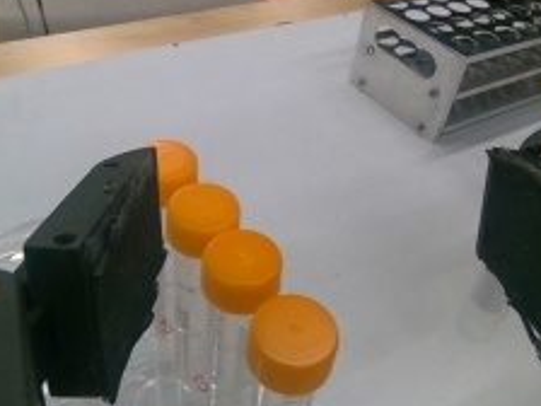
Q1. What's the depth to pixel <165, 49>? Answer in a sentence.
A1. The camera is separated from pixel <165, 49> by 46.6 cm.

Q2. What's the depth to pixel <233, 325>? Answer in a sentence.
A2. The camera is separated from pixel <233, 325> by 13.9 cm.

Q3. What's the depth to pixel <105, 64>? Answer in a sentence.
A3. The camera is separated from pixel <105, 64> by 43.7 cm.

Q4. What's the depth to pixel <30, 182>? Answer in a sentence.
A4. The camera is separated from pixel <30, 182> by 32.3 cm.

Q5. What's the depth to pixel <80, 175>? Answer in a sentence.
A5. The camera is separated from pixel <80, 175> by 33.2 cm.

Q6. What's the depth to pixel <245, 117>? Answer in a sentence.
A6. The camera is separated from pixel <245, 117> by 39.9 cm.

